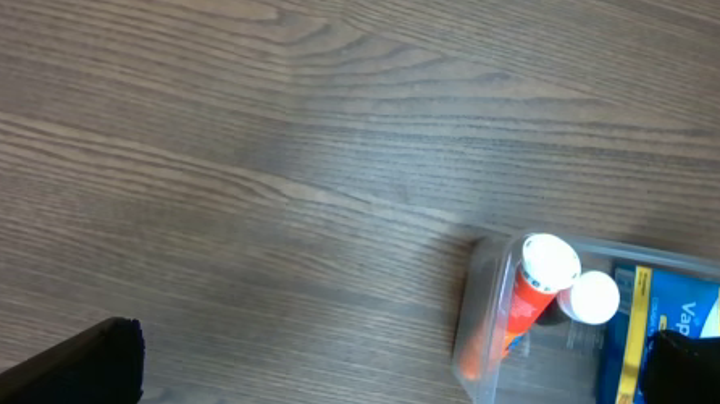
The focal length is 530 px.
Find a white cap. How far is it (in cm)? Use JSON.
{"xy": [588, 301], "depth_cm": 29.4}
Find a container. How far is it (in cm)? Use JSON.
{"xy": [535, 390], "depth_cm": 40.4}
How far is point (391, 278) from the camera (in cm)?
39.3
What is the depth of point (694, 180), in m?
0.44
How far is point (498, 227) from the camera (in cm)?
40.9
